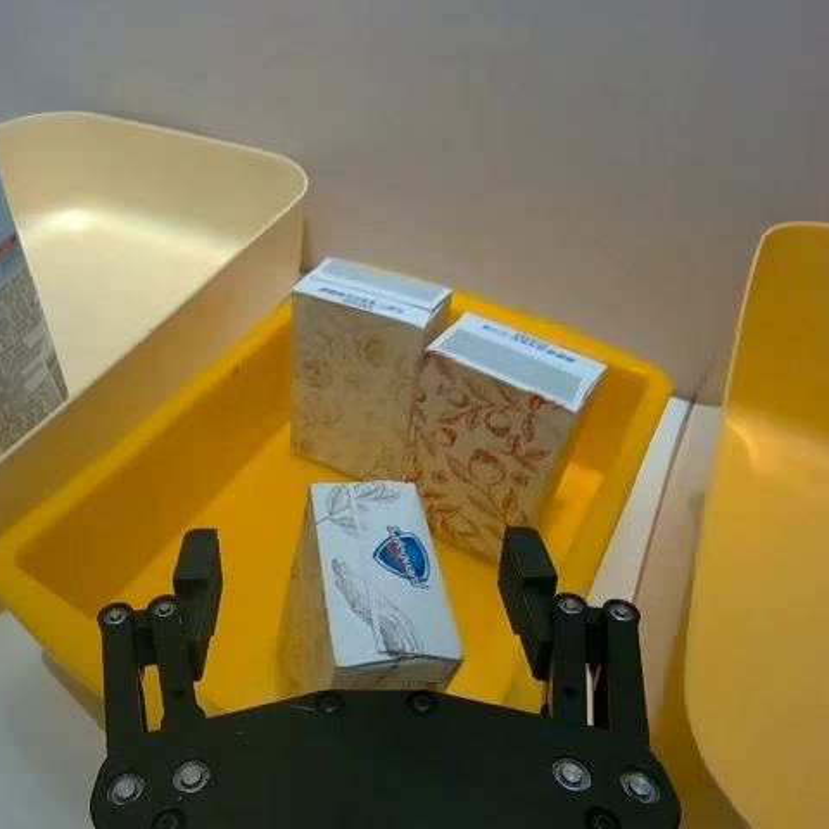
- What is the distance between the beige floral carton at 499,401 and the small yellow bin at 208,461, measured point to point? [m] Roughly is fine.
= 0.14
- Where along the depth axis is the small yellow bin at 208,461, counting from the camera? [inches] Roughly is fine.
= 12
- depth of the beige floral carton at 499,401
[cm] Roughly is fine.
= 26
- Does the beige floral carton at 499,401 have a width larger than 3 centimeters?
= Yes.
